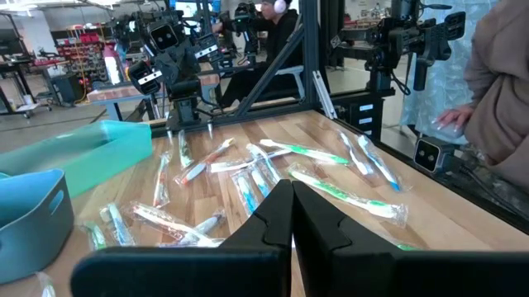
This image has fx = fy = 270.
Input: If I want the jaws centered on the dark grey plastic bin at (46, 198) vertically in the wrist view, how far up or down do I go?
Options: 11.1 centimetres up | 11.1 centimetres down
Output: 11.1 centimetres down
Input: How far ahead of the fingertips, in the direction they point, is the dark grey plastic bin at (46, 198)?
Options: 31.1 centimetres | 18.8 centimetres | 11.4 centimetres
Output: 18.8 centimetres
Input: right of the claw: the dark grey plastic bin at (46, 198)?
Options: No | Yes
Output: No
